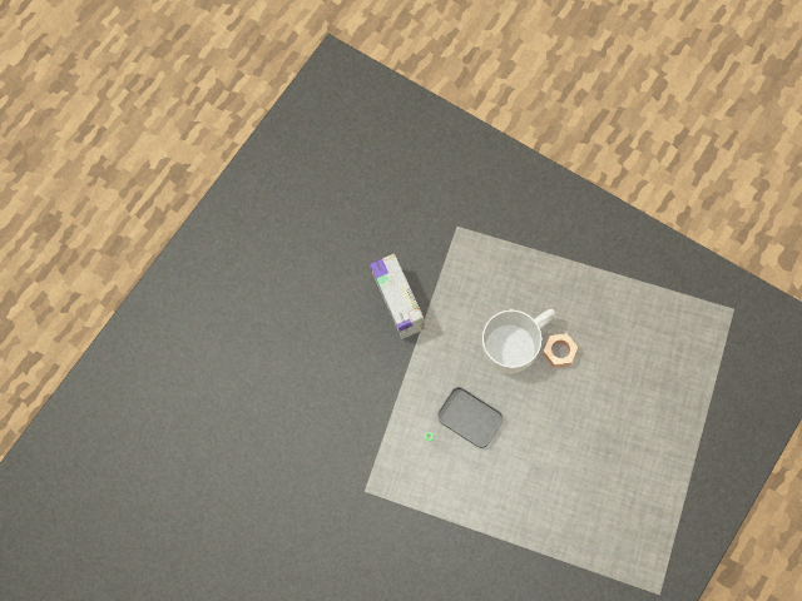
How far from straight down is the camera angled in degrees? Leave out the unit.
17
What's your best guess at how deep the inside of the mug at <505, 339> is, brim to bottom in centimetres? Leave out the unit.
5.7
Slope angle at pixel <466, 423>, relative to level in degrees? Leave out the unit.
0
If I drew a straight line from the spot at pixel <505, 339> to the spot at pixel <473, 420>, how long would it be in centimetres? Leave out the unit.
11.5
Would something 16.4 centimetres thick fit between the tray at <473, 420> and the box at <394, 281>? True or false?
false
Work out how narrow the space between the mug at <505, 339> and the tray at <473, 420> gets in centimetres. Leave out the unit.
4.4
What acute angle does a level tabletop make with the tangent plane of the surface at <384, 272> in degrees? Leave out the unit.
1
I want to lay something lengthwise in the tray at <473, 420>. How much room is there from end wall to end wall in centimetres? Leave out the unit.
7.3
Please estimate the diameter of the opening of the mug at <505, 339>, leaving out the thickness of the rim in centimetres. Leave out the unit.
7.1
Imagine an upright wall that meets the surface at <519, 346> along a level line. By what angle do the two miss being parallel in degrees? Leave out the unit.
90
